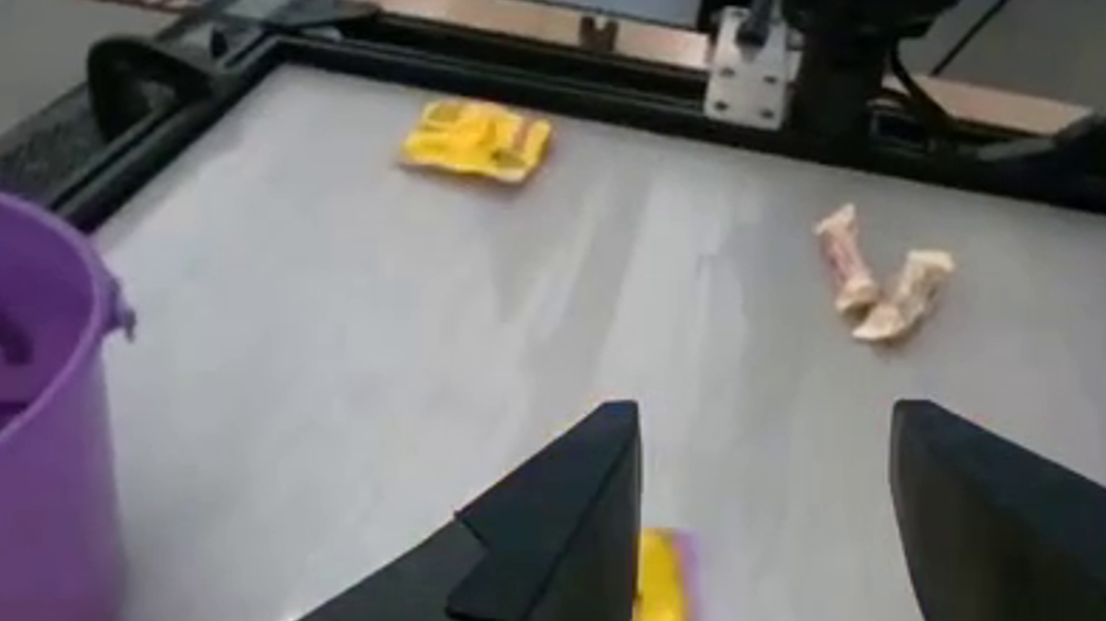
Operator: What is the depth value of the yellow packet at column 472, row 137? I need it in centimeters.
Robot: 53.6 cm from the camera.
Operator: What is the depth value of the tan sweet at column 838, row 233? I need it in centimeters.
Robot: 50.6 cm from the camera.
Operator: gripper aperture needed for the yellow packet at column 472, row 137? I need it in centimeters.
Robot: 7.6 cm, roughly.
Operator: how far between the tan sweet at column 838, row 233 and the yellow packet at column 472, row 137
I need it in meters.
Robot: Approximately 0.218 m.
